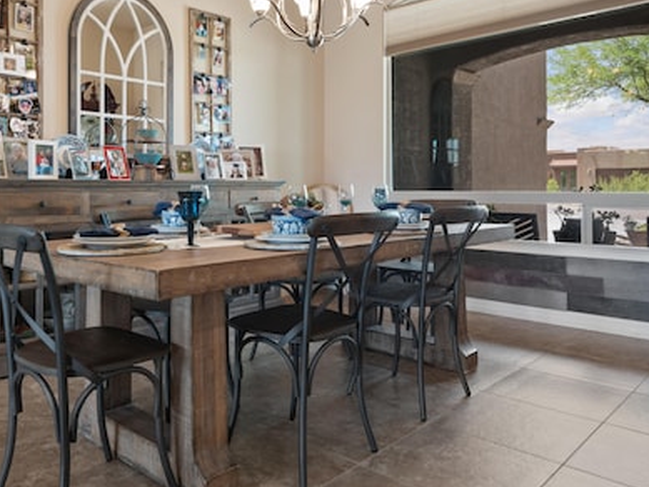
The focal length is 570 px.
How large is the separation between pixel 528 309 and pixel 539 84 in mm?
1713

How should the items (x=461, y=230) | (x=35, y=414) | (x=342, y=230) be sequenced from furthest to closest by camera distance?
(x=461, y=230) > (x=35, y=414) > (x=342, y=230)

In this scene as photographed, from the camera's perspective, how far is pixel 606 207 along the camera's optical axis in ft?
13.7

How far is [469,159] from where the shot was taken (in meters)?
4.84

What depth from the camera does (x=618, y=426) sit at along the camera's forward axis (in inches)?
98.2

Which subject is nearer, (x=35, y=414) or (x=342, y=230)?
(x=342, y=230)

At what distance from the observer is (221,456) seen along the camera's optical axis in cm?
177

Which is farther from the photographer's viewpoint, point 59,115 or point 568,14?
point 568,14

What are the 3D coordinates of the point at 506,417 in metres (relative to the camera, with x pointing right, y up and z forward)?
(0.74, -0.72, 2.52)

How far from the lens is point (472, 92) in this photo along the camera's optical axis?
487 cm

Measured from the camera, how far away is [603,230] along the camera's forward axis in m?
4.25

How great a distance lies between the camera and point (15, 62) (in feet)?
10.1

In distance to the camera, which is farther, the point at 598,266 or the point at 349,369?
the point at 598,266

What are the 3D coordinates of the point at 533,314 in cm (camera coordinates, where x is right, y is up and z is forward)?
(151, -51, 444)

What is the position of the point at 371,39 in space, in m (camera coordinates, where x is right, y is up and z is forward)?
(0.40, 1.82, 5.03)

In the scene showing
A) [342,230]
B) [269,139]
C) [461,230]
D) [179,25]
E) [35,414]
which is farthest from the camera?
[269,139]

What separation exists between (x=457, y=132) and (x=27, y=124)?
11.1ft

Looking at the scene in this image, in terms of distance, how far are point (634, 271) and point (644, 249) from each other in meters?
0.16

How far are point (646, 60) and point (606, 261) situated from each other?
1365mm

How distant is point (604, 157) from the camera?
4.22 metres

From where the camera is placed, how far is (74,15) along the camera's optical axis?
11.0 feet

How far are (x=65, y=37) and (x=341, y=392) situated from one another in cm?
270

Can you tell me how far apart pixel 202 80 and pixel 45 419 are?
109 inches
